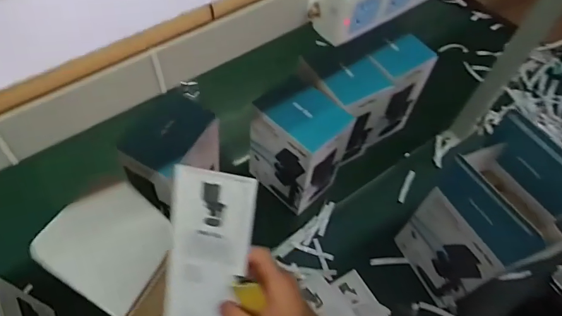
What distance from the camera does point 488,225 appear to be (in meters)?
0.579

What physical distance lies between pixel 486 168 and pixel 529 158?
10.6 centimetres

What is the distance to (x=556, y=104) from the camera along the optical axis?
1080mm

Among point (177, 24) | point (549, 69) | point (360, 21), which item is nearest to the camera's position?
point (177, 24)

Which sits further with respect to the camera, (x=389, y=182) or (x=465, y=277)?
(x=389, y=182)

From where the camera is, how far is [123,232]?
566mm

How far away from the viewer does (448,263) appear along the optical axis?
28.00 inches

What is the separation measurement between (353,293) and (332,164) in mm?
249

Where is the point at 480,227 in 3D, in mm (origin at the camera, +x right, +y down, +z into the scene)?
(279, 98, 603)

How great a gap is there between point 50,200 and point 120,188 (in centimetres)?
8.6

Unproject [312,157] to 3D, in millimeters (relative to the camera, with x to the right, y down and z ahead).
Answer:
(53, -1, 705)

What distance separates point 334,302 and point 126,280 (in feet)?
1.250

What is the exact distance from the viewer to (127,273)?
569mm

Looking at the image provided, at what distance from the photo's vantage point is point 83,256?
54.2 cm

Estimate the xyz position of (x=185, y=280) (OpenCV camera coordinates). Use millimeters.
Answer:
(-94, 120, 403)

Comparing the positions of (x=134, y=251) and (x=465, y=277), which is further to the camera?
(x=465, y=277)

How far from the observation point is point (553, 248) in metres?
0.657

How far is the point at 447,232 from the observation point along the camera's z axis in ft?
2.241

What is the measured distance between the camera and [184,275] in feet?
1.320

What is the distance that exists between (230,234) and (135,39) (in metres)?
0.197

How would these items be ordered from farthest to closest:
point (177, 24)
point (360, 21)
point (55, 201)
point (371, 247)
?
point (371, 247) > point (55, 201) > point (360, 21) > point (177, 24)

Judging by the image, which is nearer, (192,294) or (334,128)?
(192,294)

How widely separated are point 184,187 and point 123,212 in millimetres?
227
